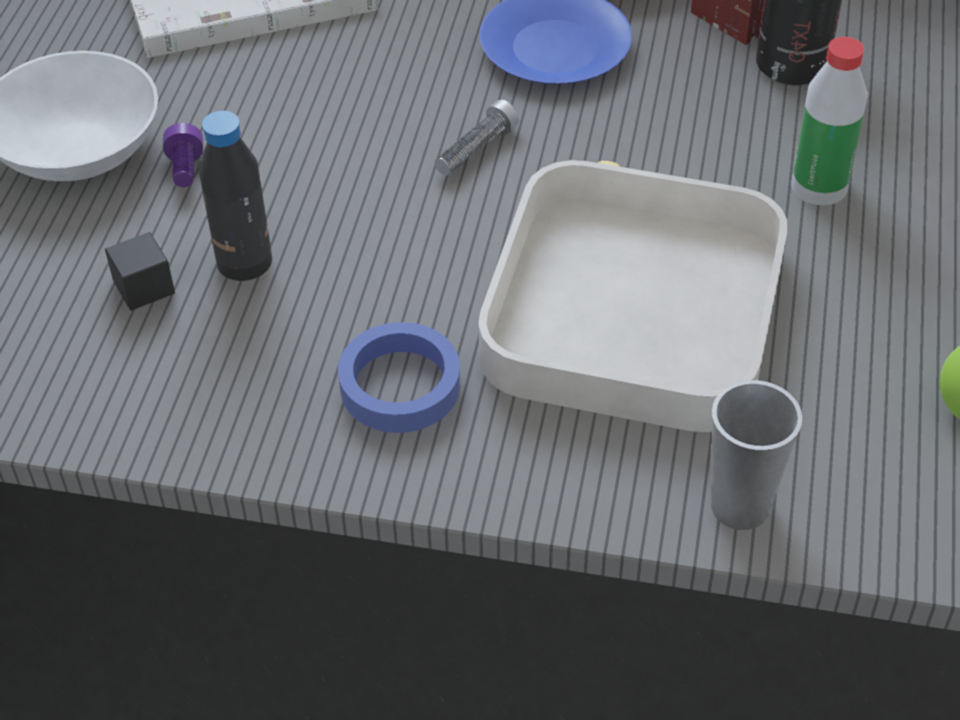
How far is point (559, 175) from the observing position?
1481 millimetres

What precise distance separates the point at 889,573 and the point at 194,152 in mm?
747

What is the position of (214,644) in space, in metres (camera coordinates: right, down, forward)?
(-0.350, 0.376, 2.153)

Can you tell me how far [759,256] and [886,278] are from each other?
0.112 metres

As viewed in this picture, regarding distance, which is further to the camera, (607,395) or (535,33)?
(535,33)

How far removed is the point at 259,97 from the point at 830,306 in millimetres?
597

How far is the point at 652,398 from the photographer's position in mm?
1311

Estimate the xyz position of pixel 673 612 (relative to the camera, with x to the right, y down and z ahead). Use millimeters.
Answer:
(258, 337, 2177)

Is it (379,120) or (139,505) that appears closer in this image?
(379,120)

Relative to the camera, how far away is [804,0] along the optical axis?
1.531 m

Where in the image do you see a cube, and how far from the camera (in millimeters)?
(140, 271), 1398 millimeters

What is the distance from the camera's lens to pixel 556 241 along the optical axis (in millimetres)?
1470

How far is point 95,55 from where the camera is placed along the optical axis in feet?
5.187

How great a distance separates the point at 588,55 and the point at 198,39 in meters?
0.396

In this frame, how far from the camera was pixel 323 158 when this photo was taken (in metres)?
1.552

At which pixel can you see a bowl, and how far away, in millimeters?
(74, 114), 1591 millimeters

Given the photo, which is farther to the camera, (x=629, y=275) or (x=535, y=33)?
(x=535, y=33)

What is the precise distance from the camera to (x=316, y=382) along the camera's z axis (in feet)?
4.488

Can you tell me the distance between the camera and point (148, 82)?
1554mm
